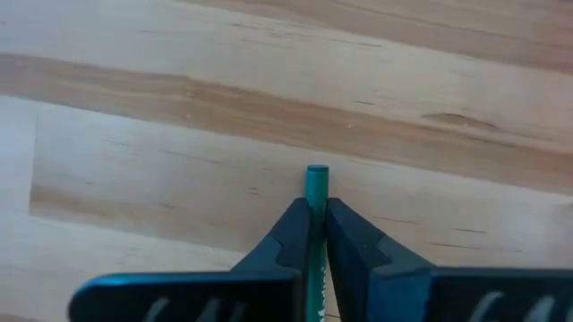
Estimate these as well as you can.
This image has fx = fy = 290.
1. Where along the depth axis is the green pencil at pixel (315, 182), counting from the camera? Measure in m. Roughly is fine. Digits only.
0.11
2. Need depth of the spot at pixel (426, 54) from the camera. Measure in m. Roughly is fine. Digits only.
0.10
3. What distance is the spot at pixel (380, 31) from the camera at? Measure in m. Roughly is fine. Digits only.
0.10
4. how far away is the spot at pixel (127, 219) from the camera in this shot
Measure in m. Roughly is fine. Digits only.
0.11
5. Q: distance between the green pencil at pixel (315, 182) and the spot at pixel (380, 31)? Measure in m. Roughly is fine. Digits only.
0.06
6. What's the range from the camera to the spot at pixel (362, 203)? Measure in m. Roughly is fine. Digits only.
0.11
